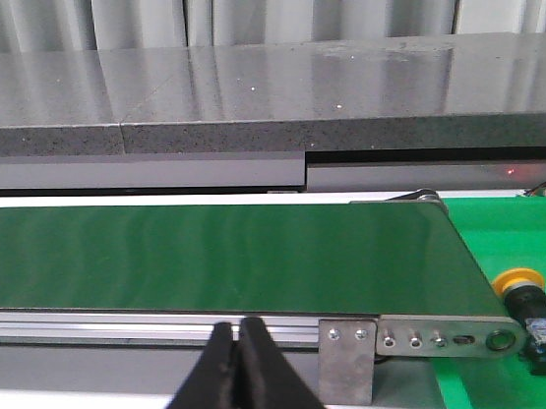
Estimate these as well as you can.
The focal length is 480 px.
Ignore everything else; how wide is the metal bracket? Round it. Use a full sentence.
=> Side to side, the width of the metal bracket is about 0.03 m.
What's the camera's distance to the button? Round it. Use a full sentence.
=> Along the camera's viewing axis, the button is 0.35 m out.
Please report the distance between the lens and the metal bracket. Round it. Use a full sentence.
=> The metal bracket has a depth from the camera of 0.30 m.
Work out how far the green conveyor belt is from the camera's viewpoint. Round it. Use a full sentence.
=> Relative to the camera, the green conveyor belt sits at a depth of 0.36 m.
